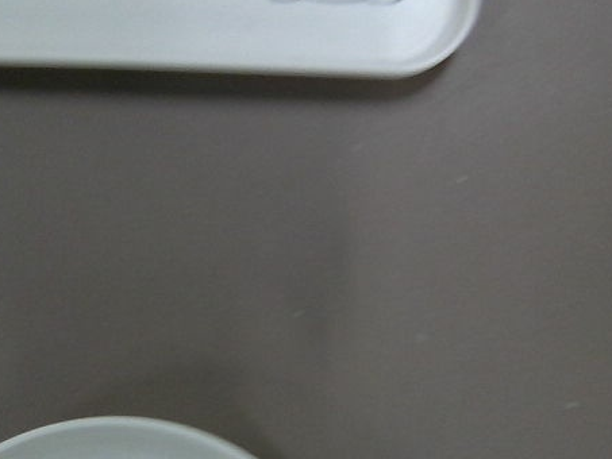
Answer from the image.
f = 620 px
Pixel (96, 11) sits 28.4 cm from the camera.
The range from the camera to pixel (299, 290) is 26.5 cm.
The estimated distance from pixel (455, 33) to pixel (361, 219) is 9.1 cm.
The straight-line distance between pixel (539, 380) and pixel (235, 114) is 17.2 cm.
Pixel (227, 158) and pixel (96, 11) sit about 9.1 cm from each other.
The range from the camera to pixel (539, 380) is 26.0 cm.
